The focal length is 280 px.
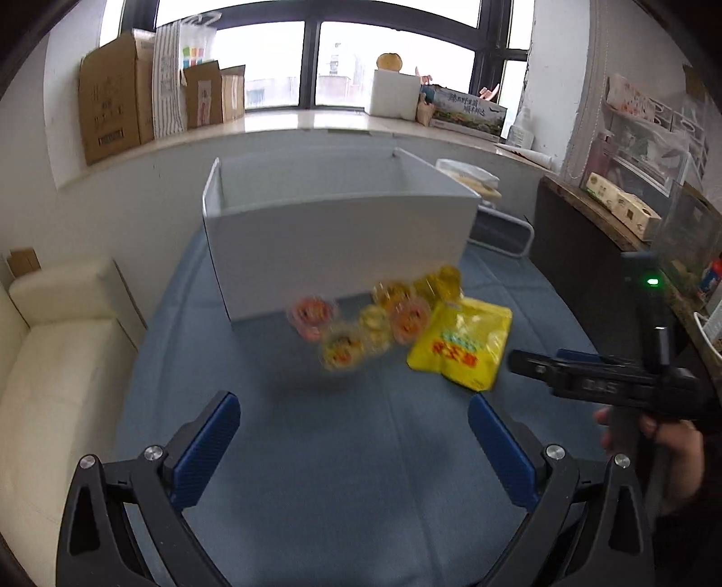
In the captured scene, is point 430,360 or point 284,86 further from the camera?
point 284,86

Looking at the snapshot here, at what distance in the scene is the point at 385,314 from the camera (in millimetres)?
255

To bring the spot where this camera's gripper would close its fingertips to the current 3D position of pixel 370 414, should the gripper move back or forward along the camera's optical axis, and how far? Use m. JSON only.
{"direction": "forward", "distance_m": 0.085}

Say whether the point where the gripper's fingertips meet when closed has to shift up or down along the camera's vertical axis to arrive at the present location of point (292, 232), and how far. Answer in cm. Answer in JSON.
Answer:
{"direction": "up", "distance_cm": 10.2}

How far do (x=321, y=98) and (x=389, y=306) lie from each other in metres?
1.02

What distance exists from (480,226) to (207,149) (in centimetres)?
55.3

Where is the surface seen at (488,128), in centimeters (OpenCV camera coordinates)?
(47.5, -66.4, 75.0)

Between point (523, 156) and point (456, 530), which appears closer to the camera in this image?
point (456, 530)

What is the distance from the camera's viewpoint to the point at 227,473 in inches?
6.51

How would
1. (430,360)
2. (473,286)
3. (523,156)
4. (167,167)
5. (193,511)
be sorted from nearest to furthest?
(193,511), (430,360), (473,286), (167,167), (523,156)

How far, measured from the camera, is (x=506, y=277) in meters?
0.37

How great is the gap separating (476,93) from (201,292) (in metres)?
1.27

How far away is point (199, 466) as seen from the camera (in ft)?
0.23

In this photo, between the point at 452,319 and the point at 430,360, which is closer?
the point at 430,360

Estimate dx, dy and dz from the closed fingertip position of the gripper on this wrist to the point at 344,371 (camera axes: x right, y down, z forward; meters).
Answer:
(-0.010, 0.017, 0.111)

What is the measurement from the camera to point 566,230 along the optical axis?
0.74m

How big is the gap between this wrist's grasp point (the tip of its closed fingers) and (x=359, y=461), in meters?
0.09

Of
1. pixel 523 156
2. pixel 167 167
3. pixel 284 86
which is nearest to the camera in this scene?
pixel 167 167

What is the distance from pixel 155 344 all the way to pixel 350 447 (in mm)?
221

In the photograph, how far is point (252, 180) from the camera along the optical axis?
1.151ft

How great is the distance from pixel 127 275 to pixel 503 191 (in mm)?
1088

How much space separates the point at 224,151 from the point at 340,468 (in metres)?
0.59

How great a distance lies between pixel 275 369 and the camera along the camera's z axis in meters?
0.23

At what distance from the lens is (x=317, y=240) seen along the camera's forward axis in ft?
0.78

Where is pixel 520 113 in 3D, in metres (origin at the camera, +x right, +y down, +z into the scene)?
(0.555, -0.671, 0.628)

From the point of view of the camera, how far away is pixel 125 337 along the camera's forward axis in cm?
61.3

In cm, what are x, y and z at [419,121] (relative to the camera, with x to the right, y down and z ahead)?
(21.3, -63.5, 74.6)
